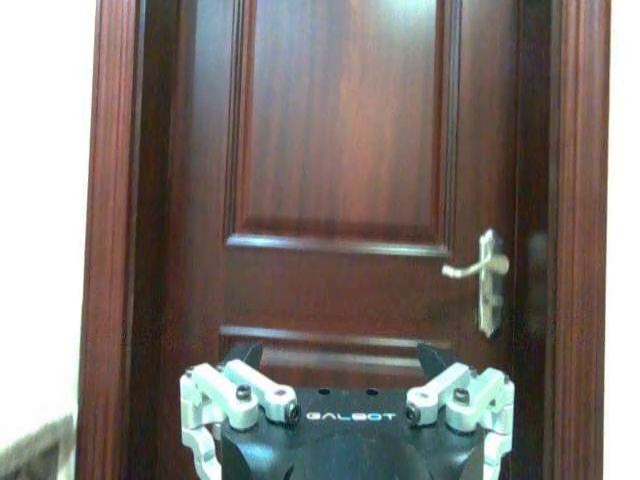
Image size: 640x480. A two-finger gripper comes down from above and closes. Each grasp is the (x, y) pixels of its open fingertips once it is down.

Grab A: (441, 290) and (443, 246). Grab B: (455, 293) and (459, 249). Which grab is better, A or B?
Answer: B

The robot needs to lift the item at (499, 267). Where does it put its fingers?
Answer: [[468, 255], [469, 280]]

